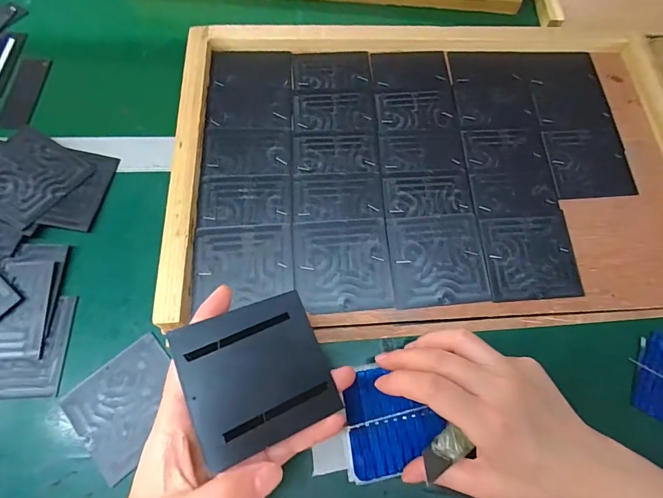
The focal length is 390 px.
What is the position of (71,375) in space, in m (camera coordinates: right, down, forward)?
(-0.205, 0.100, 0.329)

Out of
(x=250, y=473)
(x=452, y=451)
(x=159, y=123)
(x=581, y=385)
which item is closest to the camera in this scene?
(x=250, y=473)

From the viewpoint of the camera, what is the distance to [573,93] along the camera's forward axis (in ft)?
1.273

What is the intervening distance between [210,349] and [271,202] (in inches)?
6.01

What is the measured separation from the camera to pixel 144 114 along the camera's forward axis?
45.0cm

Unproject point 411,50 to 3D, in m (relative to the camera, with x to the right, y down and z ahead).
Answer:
(0.086, -0.210, 0.409)

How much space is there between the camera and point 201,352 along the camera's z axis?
231 mm

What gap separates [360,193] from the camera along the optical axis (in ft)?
1.154

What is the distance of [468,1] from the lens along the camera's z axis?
485 mm

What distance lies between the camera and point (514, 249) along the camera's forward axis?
1.076 feet

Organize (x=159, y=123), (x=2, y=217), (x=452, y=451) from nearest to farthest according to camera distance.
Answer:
(x=452, y=451) < (x=2, y=217) < (x=159, y=123)

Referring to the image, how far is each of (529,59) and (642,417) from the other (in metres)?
0.364

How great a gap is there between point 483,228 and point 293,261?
167mm

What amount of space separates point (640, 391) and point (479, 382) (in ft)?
0.610

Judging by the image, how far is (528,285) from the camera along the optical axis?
1.037 ft

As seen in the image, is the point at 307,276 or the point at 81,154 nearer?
the point at 307,276

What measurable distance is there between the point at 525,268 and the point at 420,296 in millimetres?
94

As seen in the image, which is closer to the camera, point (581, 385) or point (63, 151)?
point (581, 385)

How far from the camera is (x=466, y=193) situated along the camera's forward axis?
1.138ft

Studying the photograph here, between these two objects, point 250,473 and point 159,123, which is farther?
point 159,123

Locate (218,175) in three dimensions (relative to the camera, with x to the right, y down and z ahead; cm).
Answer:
(-10.0, -6.5, 36.0)

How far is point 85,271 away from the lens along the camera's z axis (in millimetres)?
358

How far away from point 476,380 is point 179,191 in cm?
27.3
